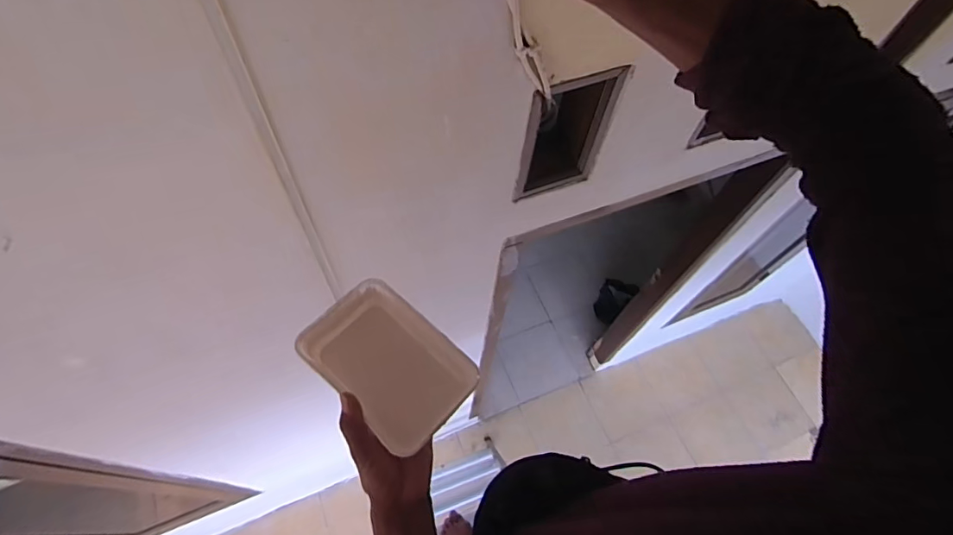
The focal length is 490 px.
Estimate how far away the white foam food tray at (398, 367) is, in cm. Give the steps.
Opposite edges: (331, 306), (447, 421)
Real span ~ 16.9 cm
Apparent span = sqrt((447 - 331)**2 + (421 - 306)**2) = 163 px
Distance from the camera = focal length * real span / apparent span = 490 * 16.9 / 163 = 50.8 cm
